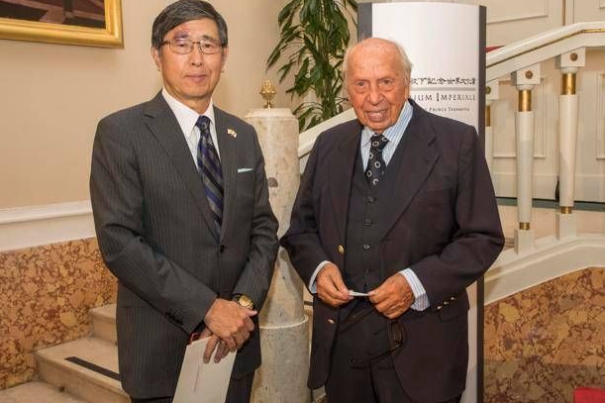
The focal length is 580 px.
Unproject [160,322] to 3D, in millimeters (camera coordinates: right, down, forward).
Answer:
(-344, 293, 1421)

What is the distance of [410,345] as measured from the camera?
156cm

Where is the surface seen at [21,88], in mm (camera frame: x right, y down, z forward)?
(-1467, -590, 3057)

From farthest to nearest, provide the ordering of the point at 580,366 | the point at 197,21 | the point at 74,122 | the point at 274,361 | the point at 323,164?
the point at 74,122 > the point at 580,366 > the point at 274,361 > the point at 323,164 > the point at 197,21

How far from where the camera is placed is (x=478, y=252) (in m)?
1.53

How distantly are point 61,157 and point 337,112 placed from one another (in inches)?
75.9

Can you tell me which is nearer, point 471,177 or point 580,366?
point 471,177

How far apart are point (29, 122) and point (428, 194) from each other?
7.88ft

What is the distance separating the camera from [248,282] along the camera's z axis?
1.49 metres

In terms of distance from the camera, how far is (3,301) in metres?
2.94

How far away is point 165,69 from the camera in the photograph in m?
1.43

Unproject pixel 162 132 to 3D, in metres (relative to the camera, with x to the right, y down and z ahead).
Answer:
(-0.34, -0.17, 1.42)

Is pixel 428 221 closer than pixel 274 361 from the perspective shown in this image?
Yes

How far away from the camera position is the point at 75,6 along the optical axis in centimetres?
325

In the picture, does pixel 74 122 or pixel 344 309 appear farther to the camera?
pixel 74 122

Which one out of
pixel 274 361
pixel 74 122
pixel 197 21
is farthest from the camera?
pixel 74 122

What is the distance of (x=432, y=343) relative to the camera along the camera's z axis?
5.14 ft

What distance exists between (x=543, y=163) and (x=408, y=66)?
9.44 feet

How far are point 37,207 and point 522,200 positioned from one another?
97.0 inches

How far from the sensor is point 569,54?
2.45m

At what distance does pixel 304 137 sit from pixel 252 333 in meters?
1.06

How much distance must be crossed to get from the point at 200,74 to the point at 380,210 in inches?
23.3

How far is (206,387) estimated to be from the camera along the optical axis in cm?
141
